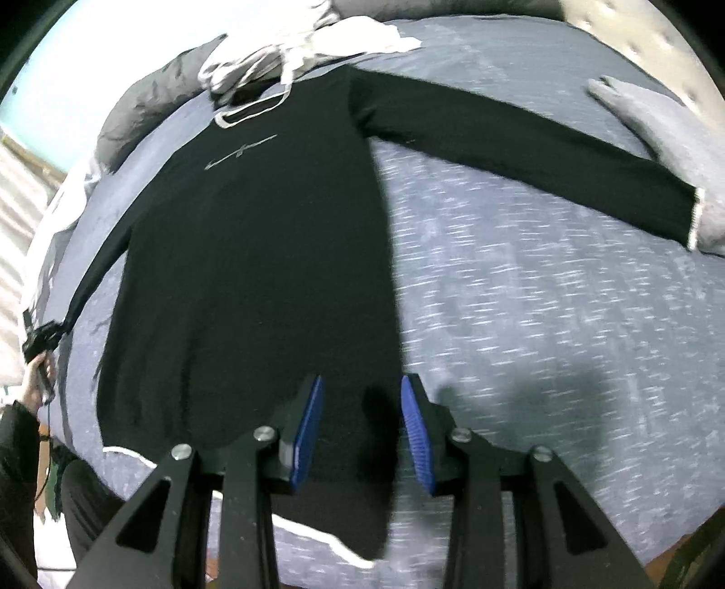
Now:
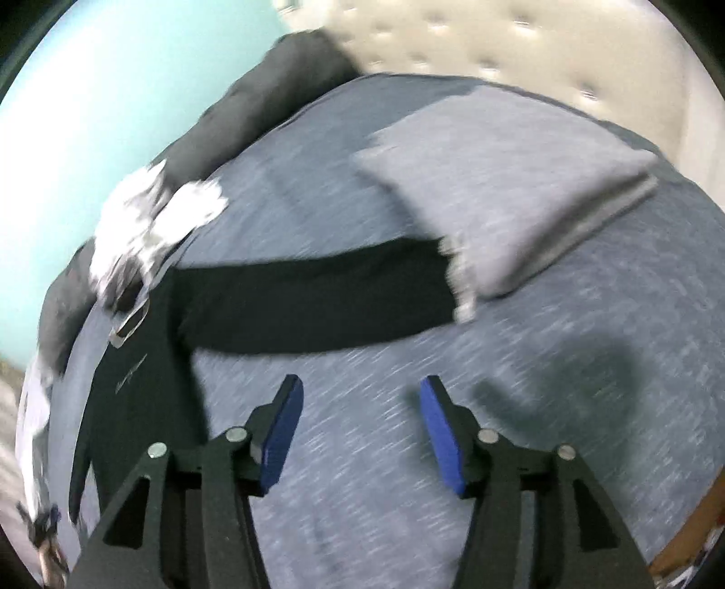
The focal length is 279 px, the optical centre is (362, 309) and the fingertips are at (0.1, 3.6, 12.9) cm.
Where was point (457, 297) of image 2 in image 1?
[691, 229]
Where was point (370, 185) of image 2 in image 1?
[606, 110]
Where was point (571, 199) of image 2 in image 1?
out of view
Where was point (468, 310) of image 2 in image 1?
[693, 242]
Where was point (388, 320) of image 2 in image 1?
[626, 208]
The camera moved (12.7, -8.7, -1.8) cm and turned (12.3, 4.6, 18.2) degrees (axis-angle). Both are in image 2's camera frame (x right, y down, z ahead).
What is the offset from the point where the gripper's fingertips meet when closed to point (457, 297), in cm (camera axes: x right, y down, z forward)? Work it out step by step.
Same point in image 1: (691, 229)
Lens distortion: too large to triangulate
Depth: about 18.6 cm
Right of the camera: about 6.6 cm
Down from the camera: about -0.8 cm
Offset = (right, down, depth) - fingertips = (6.6, -0.8, 18.6) - (0.1, 3.6, 12.9) = (6.5, -4.4, 5.7) cm
Between the fingers? no
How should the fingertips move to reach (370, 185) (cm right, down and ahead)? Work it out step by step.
Same point in image 1: (606, 110)
Lens distortion: too large to triangulate
Depth: about 30.4 cm
Right of the camera: about 0.9 cm
Down from the camera: about -14.5 cm
Offset = (right, down, depth) - fingertips = (0.9, -14.5, 30.4) - (0.1, 3.6, 12.9) = (0.8, -18.1, 17.5) cm
Between the fingers? no
